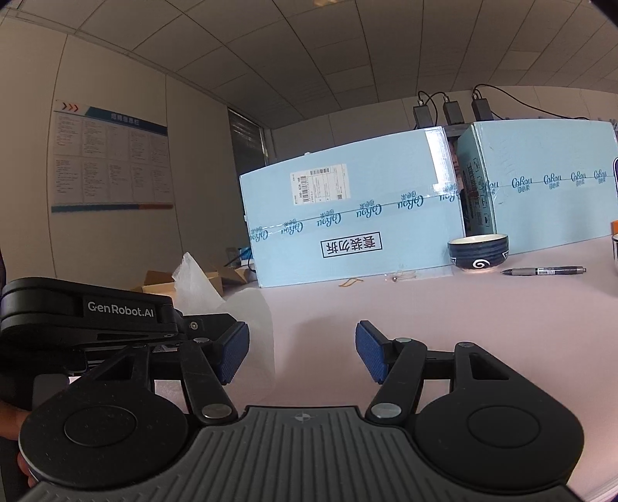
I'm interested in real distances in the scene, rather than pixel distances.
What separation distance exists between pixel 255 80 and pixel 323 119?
5.560 feet

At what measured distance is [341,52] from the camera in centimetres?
247.9

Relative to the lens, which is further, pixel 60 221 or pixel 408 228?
pixel 60 221

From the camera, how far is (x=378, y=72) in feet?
9.803

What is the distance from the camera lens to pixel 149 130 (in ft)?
6.682

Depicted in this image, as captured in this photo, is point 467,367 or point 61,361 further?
point 61,361

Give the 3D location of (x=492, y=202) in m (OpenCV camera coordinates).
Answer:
(0.386, -0.112, 0.477)

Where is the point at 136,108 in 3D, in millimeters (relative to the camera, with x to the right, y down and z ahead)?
(-1361, -1251, 1884)

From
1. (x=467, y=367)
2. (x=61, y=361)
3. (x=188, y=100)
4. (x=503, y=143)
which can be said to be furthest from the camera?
(x=188, y=100)

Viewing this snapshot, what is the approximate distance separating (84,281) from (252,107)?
317.5 centimetres

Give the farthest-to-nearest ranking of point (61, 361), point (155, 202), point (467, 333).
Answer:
point (155, 202) → point (467, 333) → point (61, 361)

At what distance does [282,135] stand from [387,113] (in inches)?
69.29

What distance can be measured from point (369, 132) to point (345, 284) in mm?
4144

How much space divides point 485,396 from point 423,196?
536 mm

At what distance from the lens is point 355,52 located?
249.0 cm

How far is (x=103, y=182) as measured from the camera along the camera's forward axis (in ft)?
5.258

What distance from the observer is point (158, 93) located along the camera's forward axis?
6.965 ft

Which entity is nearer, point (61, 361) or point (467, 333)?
point (61, 361)

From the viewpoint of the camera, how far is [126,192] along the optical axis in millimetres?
1807

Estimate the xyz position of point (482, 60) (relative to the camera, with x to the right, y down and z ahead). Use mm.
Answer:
(2349, -2544, 2485)

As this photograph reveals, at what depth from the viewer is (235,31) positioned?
1.868m

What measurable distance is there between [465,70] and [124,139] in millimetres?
4081

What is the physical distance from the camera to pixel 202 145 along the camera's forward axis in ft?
9.112
